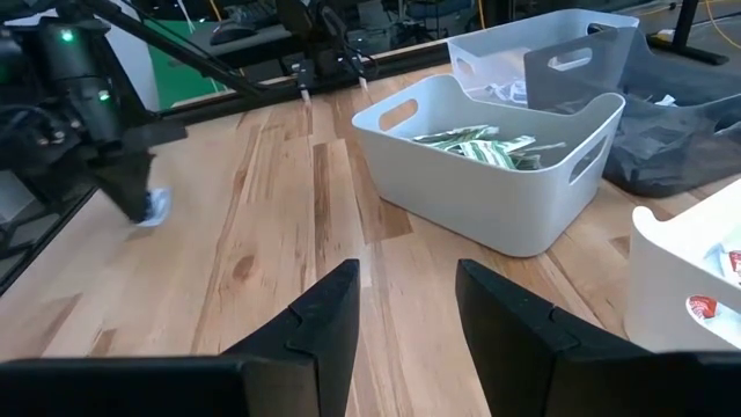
Are my fingertips within 300 mm of the white bin at (511, 209)?
1) No
2) Yes
2
In the direction the gripper is pointing, how far off is the dark bin at (675, 152)?
1) 199 mm
2) 62 mm
3) 111 mm
1
how much do we shift the wrist sideways to center the fingers on the dark bin at (675, 152)
1) 228 mm right
2) 228 mm left
1
